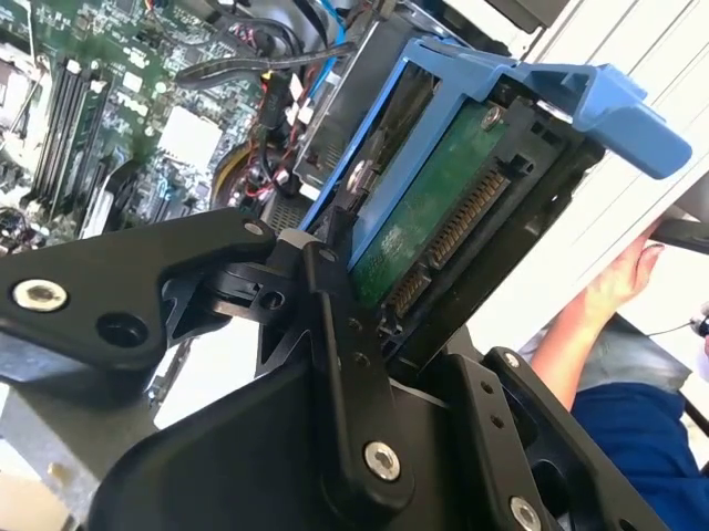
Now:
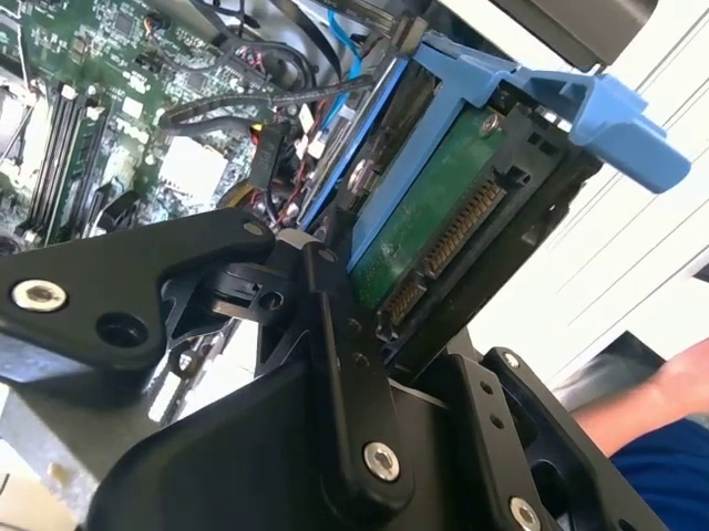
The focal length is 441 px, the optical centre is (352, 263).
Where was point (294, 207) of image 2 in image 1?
[286, 173]
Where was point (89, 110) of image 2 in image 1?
[93, 83]
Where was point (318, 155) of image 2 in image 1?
[307, 120]
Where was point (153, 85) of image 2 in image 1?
[152, 60]
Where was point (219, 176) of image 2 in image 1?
[215, 146]
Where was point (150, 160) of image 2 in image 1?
[149, 132]
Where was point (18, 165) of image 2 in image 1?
[22, 138]
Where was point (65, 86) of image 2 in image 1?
[71, 61]
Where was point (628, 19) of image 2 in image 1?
out of view
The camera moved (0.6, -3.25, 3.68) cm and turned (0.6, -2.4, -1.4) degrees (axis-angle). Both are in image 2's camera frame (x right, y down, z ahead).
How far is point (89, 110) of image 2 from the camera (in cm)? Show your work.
Match in image 1: (93, 83)
Lens distortion: small
Without the rotation = (93, 83) rotated by (-0.6, 2.4, 1.4) degrees = (123, 87)
Parallax in x = 123 - 89 = 34 px
Pixels from centre = 123 - 352 = -229 px
Depth = (focal length * move right - pixels from centre * move ahead) / parallax = (441 * 0.6 - (-229) * 3.68) / 34 = (264.6 - (-842.72)) / 34 = 1107.32 / 34 = 32.6 cm
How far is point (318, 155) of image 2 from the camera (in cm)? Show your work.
Match in image 1: (307, 120)
Lens distortion: small
Without the rotation = (307, 120) rotated by (-0.6, 2.4, 1.4) degrees = (329, 125)
Parallax in y = 125 - 155 = -30 px
Pixels from centre = 125 - 263 = -138 px
Depth = (focal length * move down - pixels from centre * move ahead) / parallax = (441 * (-3.25) - (-138) * 3.68) / (-30) = (-1433.25 - (-507.84)) / (-30) = -925.41 / (-30) = 30.8 cm
